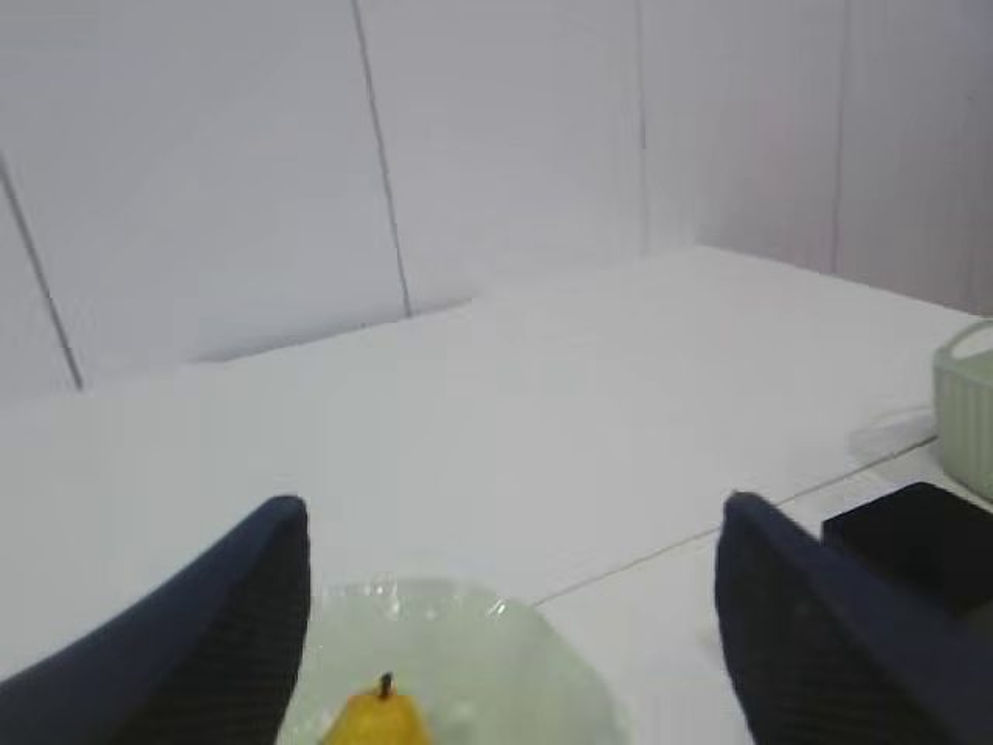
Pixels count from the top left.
Which direction, left or right, do you sweep the pear located at (380, 719) to get it closer to the gripper, as the camera sees it? right
If only the left half of the picture were blacked out, would the pen holder located at (923, 536) be mostly blacked out too? no
To open up the sideways distance to the pear located at (380, 719), should the arm shift left or right as seen by the wrist camera? right
